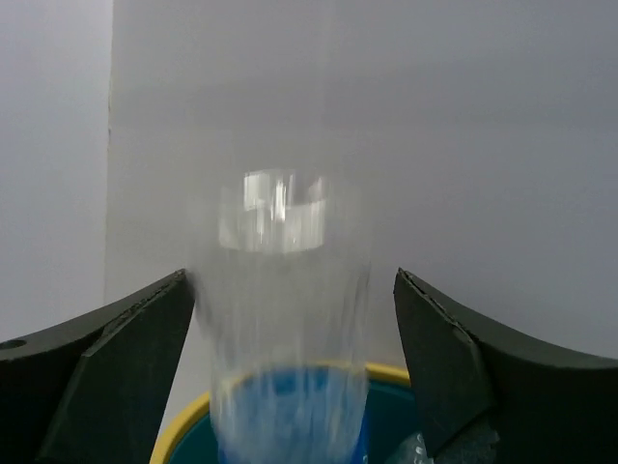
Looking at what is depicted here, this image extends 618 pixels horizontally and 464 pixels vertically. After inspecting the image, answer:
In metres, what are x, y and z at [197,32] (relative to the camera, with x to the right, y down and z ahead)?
(-0.141, -0.259, 0.473)

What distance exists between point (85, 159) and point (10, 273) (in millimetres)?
189

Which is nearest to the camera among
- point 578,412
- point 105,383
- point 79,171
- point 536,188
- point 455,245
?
point 578,412

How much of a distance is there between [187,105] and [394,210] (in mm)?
312

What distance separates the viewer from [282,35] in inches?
15.92

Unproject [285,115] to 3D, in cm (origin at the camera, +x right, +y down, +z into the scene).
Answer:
(-2.6, -13.2, 40.7)

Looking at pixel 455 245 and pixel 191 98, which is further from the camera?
pixel 191 98

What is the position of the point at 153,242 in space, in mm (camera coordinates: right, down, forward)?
(-225, 6, 543)

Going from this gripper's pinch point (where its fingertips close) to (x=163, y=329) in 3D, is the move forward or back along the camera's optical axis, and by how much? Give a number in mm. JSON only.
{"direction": "back", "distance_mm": 29}

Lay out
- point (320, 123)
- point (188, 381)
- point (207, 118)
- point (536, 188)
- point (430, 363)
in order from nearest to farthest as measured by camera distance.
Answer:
1. point (430, 363)
2. point (536, 188)
3. point (320, 123)
4. point (207, 118)
5. point (188, 381)

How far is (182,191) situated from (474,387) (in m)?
0.479

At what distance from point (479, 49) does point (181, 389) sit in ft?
1.742

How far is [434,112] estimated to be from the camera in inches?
12.70

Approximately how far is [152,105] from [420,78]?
37.8cm

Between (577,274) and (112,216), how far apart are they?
0.605m

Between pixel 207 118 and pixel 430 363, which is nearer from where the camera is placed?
pixel 430 363

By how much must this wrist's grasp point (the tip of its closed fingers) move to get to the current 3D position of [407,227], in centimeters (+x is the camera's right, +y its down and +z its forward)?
(9.4, -2.6, 19.0)

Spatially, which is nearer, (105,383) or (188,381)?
(105,383)

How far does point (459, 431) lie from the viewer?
87mm

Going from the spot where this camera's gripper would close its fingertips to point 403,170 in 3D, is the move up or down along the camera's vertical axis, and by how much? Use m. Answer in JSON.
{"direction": "up", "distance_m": 0.077}

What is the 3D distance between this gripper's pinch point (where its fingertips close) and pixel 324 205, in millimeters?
242

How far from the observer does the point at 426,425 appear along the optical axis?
0.363 feet

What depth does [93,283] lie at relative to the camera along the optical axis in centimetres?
60.4

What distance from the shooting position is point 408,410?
1.058 feet

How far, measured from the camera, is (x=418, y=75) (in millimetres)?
328

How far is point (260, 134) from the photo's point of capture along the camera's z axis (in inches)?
16.81

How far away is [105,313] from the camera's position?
98 mm
